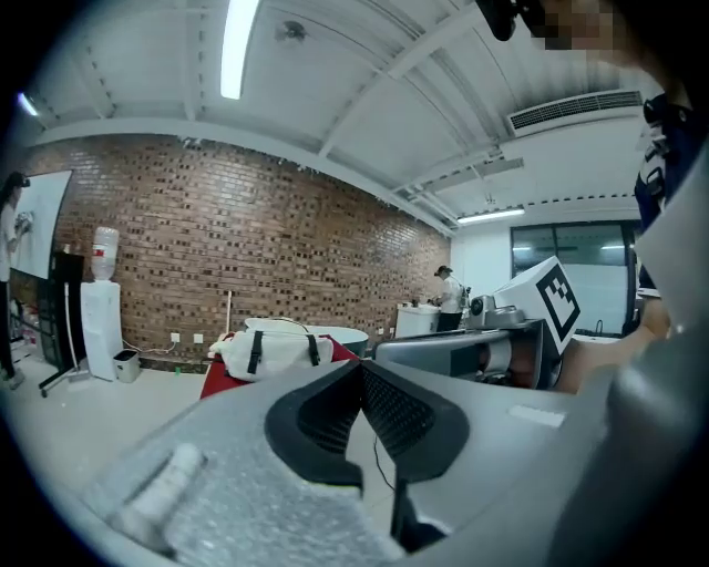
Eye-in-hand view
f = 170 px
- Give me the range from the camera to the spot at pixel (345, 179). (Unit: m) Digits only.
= 2.07
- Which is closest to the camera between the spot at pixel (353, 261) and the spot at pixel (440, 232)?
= spot at pixel (353, 261)
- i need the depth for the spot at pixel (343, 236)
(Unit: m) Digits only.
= 2.10
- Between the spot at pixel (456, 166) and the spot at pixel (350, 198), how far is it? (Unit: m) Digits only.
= 1.42
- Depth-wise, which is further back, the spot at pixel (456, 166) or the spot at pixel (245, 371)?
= spot at pixel (456, 166)
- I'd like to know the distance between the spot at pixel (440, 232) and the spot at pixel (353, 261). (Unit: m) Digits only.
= 2.40
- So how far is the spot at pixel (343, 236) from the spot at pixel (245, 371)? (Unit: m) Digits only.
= 1.89
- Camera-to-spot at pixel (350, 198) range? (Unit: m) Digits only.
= 2.13
